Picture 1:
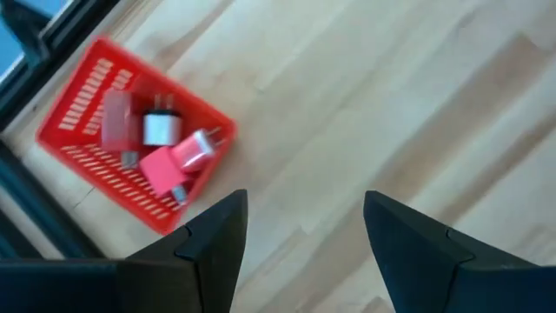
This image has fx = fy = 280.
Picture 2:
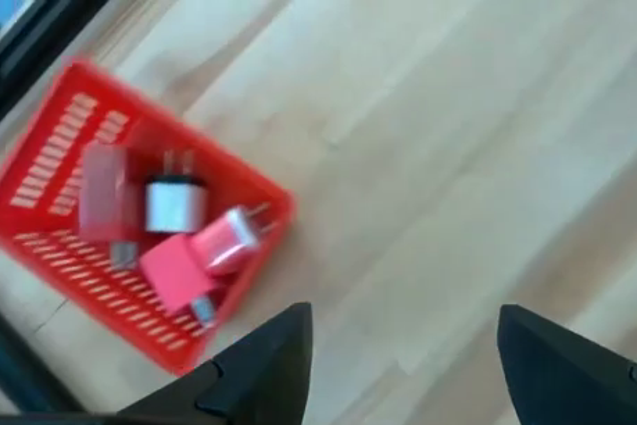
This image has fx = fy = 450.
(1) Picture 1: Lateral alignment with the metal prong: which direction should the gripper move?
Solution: left
